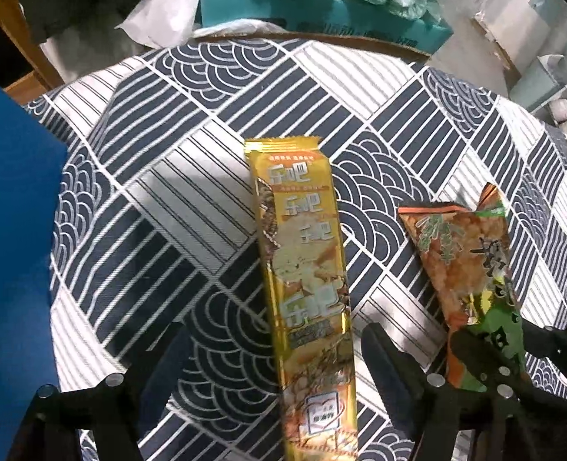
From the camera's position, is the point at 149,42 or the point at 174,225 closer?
the point at 174,225

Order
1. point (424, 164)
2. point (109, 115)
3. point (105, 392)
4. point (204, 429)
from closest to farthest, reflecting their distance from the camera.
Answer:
1. point (105, 392)
2. point (204, 429)
3. point (109, 115)
4. point (424, 164)

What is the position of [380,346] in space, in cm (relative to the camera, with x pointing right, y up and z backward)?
(3.7, -4.3, -8.9)

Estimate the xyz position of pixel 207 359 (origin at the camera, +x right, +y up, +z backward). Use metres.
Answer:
(-0.040, -0.068, -0.126)

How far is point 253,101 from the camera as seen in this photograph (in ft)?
0.521

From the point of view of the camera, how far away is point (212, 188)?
0.145 meters

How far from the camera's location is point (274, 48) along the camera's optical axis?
160 mm

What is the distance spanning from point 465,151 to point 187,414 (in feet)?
0.913

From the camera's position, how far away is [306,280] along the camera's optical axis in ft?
0.397

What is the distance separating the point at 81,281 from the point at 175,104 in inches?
4.85

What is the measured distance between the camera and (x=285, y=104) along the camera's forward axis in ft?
0.533

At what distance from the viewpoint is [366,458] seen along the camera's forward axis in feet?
0.405

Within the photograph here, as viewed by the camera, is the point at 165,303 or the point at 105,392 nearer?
the point at 105,392

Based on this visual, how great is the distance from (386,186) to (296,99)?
0.083 m

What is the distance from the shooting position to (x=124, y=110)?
0.141m

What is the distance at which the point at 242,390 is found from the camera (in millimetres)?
126

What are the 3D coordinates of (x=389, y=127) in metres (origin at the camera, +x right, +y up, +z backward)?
(0.077, 0.076, -0.173)

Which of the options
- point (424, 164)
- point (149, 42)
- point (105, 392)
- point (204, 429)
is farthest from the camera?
point (149, 42)

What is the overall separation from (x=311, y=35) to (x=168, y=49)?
0.643ft

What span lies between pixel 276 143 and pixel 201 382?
13.3 centimetres

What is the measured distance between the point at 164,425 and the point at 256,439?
0.179ft

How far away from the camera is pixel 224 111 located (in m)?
0.155

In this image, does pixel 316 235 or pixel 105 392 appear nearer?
pixel 105 392
